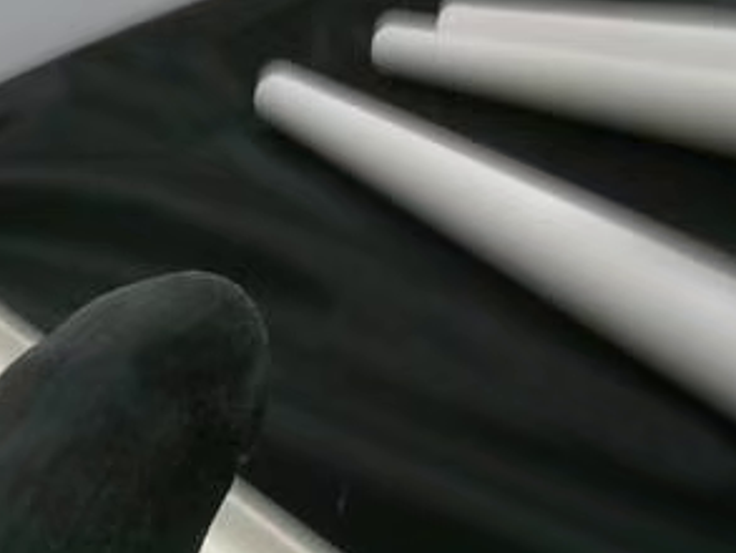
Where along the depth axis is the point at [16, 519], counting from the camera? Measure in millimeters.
Approx. 65 mm

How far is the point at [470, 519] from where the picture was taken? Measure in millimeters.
Approx. 253 mm

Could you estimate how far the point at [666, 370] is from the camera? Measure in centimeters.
Approx. 26.8 cm

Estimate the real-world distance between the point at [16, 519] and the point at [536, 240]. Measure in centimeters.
Approx. 25.4 cm

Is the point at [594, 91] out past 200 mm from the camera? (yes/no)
Yes

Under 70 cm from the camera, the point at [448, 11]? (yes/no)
Yes

